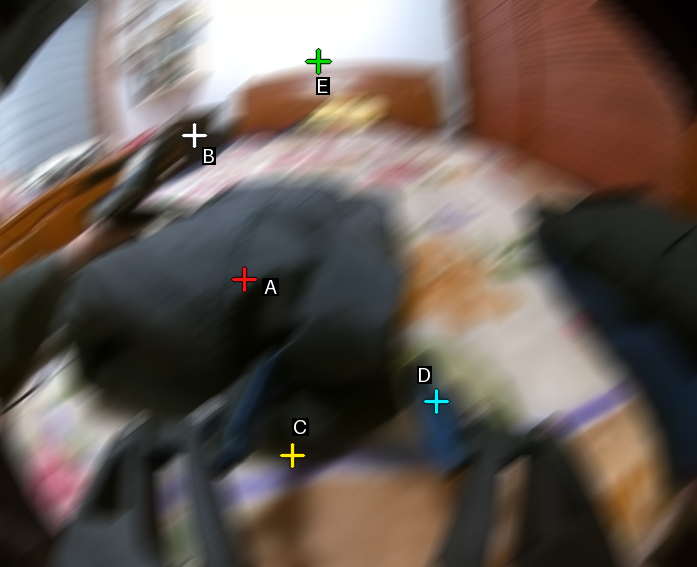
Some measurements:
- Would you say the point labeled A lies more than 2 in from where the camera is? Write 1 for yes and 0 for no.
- 1
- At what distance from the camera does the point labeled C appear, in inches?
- 4.9 in
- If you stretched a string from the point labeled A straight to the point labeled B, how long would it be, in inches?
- 63.6 in
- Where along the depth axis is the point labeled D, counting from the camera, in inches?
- 3.1 in
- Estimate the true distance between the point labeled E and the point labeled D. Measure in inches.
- 84.1 in
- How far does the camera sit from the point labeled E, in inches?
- 55.3 in
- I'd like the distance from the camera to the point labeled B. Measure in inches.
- 47.2 in
